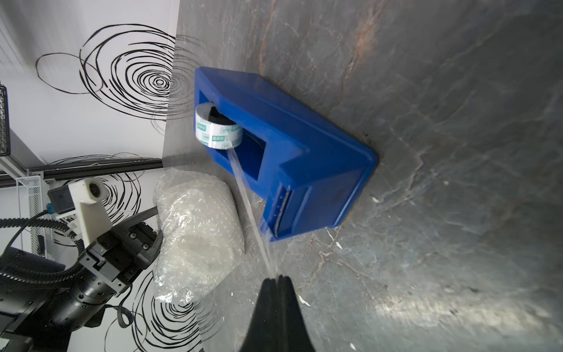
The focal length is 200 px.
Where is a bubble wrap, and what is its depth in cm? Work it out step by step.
Pixel: (202, 250)
Opposite edges: (163, 236), (243, 237)
Span in the image = √((243 − 163)² + (237 − 236)²) = 80 px
True span ≈ 9.7 cm
Depth = focal length × true span ÷ span in the image = 200 × 9.7 ÷ 80 = 24.2 cm
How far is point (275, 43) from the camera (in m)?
0.18
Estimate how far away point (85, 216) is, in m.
0.25
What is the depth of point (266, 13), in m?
0.18
